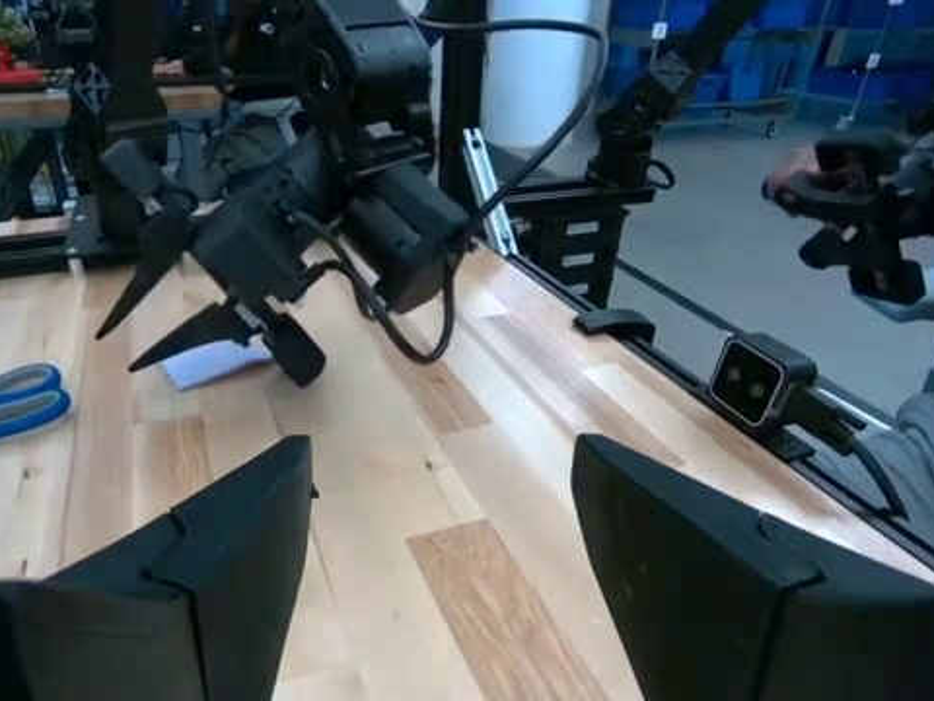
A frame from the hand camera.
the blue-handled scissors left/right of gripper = Left.
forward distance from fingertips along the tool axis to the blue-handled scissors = 27.3cm.
